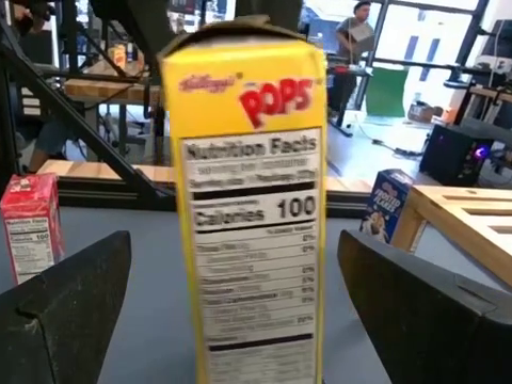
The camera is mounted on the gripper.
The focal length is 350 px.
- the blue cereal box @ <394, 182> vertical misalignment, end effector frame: down: 94 mm
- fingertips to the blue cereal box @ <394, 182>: 412 mm
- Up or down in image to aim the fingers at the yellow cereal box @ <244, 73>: up
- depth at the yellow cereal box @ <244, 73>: 85 mm
